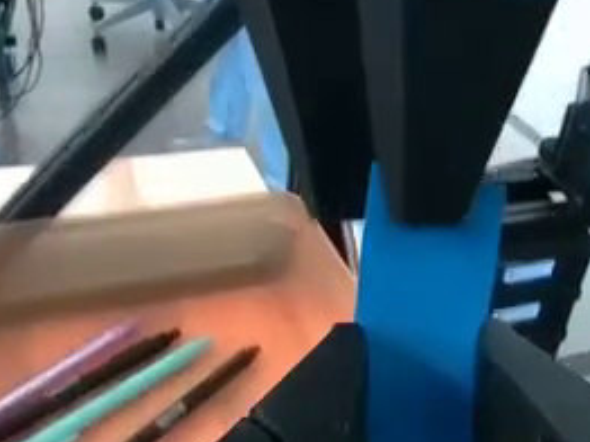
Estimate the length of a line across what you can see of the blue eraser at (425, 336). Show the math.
Actual size ≈ 1.5 cm
Endpoints: (364, 331), (478, 342)
Size in the image = √((478 - 364)² + (342 - 331)²) = 115 px
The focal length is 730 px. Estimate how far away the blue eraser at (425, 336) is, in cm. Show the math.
Depth = focal length · actual size / size in the image = 730 · 1.5 / 115 = 9.5 cm
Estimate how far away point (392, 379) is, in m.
0.098
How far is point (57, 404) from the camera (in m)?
0.379
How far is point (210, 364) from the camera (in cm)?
41.4
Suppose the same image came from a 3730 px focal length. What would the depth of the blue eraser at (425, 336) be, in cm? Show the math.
Depth = focal length · actual size / size in the image = 3730 · 1.5 / 115 = 48.7 cm
